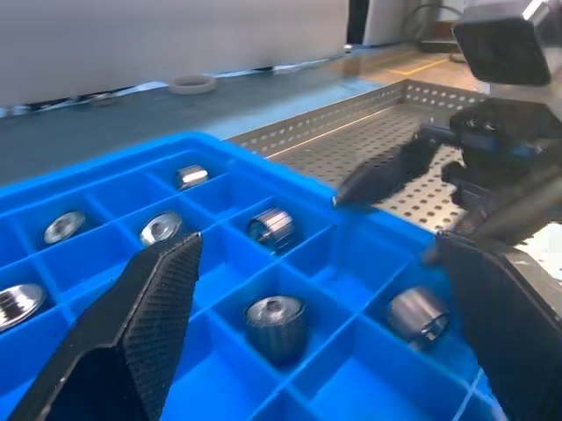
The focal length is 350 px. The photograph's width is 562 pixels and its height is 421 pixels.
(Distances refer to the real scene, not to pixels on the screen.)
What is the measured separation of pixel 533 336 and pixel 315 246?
16.9 cm

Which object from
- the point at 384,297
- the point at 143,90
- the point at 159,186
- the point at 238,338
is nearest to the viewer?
the point at 238,338

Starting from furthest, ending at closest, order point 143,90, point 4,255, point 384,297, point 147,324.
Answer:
point 143,90
point 4,255
point 384,297
point 147,324

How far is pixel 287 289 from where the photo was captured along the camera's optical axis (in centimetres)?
21.1

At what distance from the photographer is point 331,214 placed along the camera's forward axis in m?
0.238

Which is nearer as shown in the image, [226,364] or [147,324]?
[147,324]

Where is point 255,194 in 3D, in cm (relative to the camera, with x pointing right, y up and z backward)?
(-2.3, 1.5, -28.8)

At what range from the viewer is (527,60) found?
158mm

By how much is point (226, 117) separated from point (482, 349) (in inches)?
19.96

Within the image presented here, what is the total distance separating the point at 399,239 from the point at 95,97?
1.990 ft

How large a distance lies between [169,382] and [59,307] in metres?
0.138

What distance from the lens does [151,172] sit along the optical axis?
0.305m

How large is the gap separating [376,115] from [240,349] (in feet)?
1.563

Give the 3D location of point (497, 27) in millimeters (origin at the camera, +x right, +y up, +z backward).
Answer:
(100, 86, -158)

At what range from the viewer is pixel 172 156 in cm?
31.8

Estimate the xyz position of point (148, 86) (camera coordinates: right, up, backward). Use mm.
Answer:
(-255, 240, -652)

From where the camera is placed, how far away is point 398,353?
16.7 cm

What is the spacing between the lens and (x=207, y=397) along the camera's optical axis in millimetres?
173

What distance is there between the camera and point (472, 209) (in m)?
0.166

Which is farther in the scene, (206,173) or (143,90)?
(143,90)

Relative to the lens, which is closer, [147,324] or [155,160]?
[147,324]

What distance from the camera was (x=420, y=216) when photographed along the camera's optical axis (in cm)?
31.5
